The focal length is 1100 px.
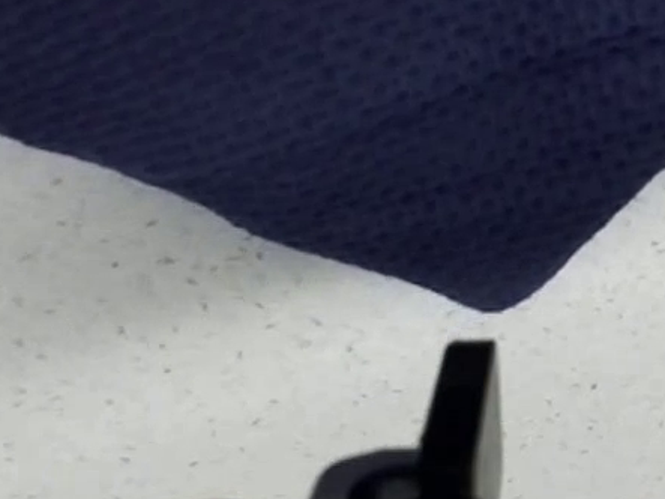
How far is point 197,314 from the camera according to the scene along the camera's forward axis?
31.7cm

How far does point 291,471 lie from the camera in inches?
14.59

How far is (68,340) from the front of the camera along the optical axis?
324mm

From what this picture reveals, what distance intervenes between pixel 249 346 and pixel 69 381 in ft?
0.170

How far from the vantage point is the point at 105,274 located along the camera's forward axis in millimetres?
306

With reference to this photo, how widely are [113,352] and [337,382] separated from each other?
0.206 feet

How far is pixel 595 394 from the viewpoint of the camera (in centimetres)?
34.5

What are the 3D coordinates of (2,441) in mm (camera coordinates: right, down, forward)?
(-95, 57, 358)

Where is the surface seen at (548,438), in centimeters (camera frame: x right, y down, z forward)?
(7.2, 6.3, 36.2)

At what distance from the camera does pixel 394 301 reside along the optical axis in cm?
31.3

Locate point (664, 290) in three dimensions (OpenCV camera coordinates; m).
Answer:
(0.096, 0.012, 0.310)

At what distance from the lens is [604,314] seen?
317mm

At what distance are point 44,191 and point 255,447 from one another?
0.115m

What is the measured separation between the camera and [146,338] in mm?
325

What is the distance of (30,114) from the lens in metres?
0.240

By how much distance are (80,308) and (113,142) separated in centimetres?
8.3
